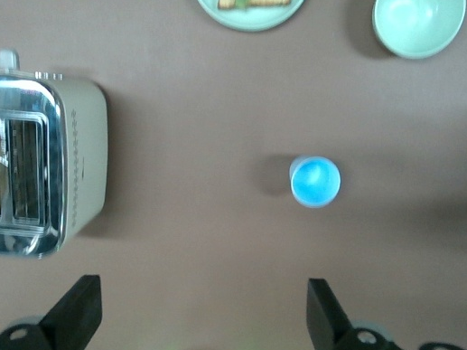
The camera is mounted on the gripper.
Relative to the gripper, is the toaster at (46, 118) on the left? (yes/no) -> yes
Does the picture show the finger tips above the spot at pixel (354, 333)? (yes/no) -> yes
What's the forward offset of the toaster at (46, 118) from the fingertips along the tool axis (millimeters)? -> around 289 millimeters
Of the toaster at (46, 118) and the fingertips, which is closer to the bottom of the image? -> the fingertips
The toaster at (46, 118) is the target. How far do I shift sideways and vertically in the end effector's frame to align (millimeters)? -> left: 220 millimeters, up: 97 millimeters
